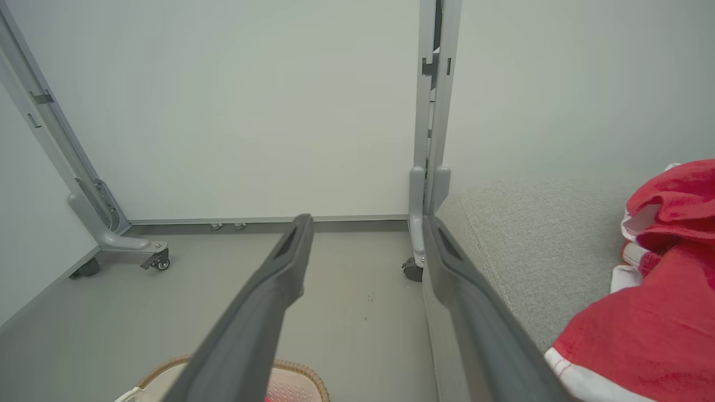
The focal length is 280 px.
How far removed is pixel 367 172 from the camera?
76.6 centimetres

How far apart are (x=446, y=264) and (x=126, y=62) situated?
882 mm

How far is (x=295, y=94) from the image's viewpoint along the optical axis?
0.666m

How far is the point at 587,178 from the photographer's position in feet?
1.312

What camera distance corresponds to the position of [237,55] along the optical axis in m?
0.626

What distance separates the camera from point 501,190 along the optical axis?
412mm

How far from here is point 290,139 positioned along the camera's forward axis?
0.727 m

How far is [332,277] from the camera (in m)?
0.744

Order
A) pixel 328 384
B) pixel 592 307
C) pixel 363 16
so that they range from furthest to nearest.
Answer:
pixel 363 16, pixel 328 384, pixel 592 307

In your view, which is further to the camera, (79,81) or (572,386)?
(79,81)

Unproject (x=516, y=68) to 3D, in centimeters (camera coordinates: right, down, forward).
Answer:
(35.9, -29.4, 60.8)

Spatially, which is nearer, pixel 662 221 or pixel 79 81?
pixel 662 221

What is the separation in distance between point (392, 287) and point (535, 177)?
0.420 meters

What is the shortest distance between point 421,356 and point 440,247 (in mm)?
558

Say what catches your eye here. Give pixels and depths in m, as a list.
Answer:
- seat [551,245]: 0.298 m

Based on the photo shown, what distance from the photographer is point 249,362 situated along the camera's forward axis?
0.197 ft

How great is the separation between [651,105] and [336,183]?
0.806 m

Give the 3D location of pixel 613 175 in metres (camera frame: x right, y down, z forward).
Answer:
(0.382, -0.035, 0.397)
